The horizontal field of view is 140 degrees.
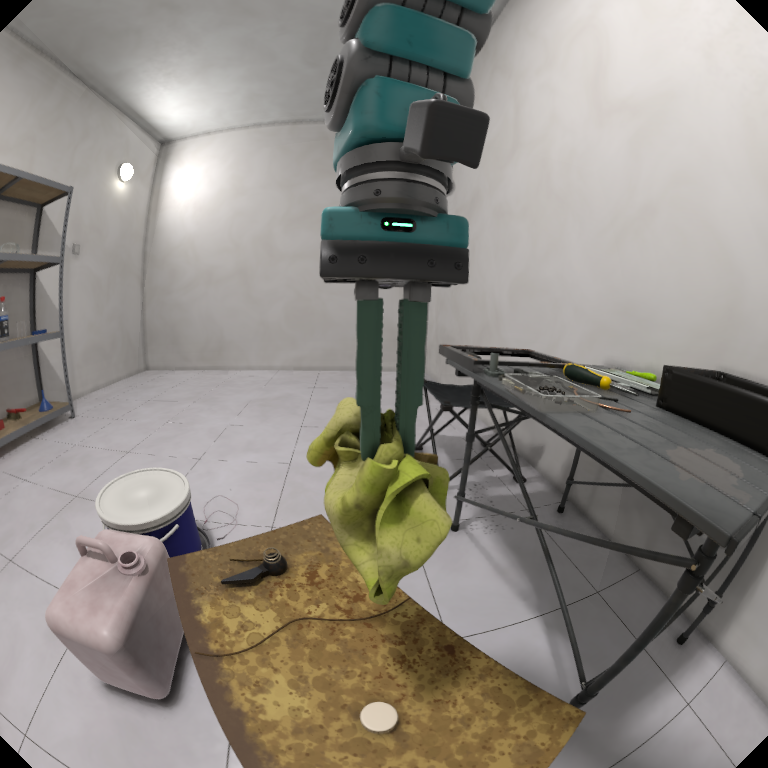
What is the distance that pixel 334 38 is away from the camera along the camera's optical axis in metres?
1.177

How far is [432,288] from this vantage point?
9.164ft

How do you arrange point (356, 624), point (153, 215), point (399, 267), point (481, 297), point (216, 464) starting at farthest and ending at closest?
point (153, 215)
point (481, 297)
point (216, 464)
point (356, 624)
point (399, 267)

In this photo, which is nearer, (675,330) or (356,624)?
(356,624)

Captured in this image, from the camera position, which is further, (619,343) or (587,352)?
(587,352)

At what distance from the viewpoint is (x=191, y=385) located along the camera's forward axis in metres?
2.238

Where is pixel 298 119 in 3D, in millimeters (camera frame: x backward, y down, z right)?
(-2272, -2645, -855)

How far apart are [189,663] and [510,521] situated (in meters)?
0.920

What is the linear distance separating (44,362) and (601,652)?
3072 millimetres

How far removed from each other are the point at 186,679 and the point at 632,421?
0.832 metres

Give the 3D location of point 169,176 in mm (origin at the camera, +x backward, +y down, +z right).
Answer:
(-2258, -2199, -2274)

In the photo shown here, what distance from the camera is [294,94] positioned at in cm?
183.7

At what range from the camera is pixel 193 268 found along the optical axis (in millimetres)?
2566

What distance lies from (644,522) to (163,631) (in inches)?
43.88

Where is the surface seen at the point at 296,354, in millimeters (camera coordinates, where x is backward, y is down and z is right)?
(-2903, -281, -834)

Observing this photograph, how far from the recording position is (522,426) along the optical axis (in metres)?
1.302

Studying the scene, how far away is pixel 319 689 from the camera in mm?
190

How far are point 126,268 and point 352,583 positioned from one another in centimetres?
337.0

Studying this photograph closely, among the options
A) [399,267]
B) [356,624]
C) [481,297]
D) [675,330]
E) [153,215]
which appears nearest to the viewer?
[399,267]

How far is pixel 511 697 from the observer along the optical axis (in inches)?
6.78

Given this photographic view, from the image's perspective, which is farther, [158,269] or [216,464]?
[158,269]

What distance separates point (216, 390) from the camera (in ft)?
7.011

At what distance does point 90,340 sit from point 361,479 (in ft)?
9.771
